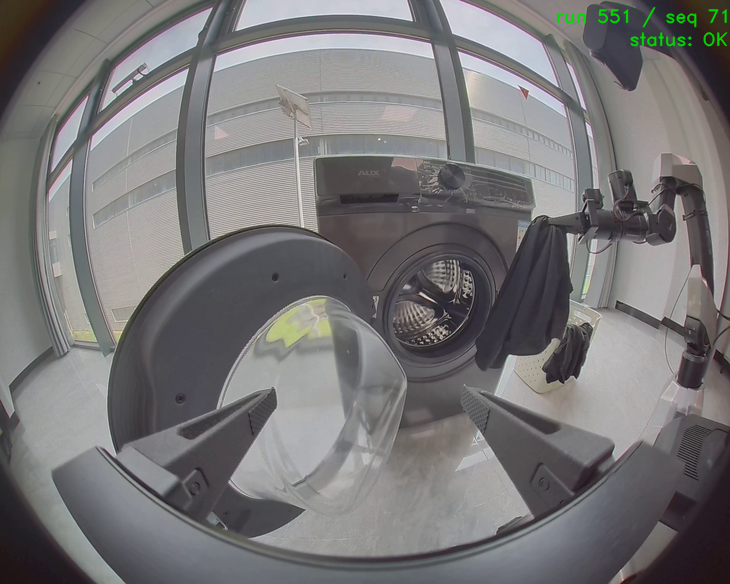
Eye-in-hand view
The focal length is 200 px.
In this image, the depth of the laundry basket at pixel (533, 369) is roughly 27.4 inches.
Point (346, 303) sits 12.3 inches from the camera.
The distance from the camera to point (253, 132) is 31.7 inches.
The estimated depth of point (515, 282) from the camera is 13.3 inches.
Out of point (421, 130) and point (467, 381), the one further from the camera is point (421, 130).
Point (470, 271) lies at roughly 19.3 inches from the camera.
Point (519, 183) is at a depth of 16.4 inches.
